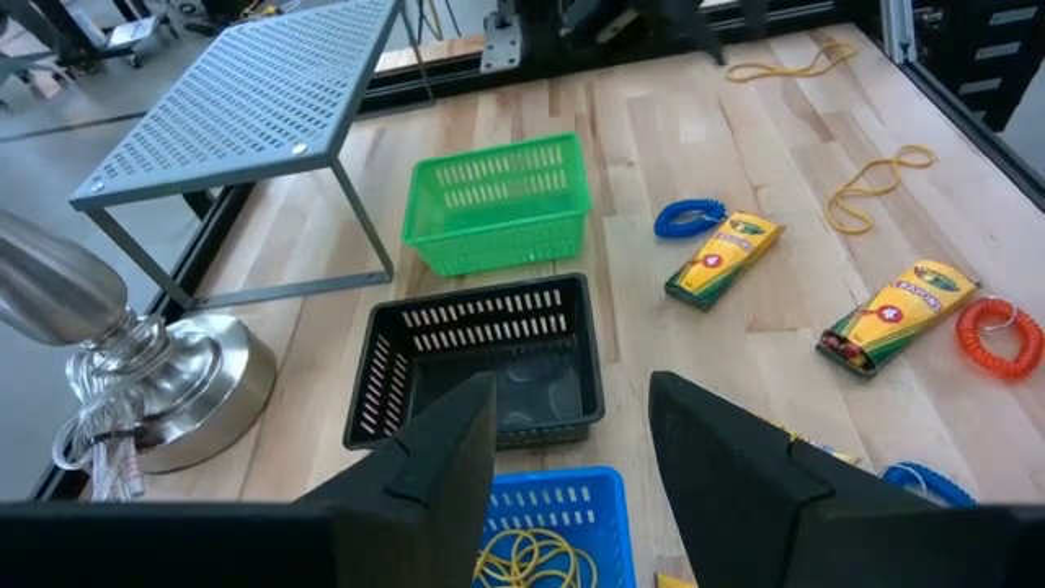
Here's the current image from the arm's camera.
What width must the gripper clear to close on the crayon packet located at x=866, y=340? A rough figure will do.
roughly 35 millimetres

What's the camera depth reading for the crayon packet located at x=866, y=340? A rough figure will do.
roughly 325 millimetres

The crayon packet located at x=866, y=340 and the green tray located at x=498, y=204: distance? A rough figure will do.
roughly 320 millimetres

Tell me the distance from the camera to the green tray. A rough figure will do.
roughly 506 millimetres

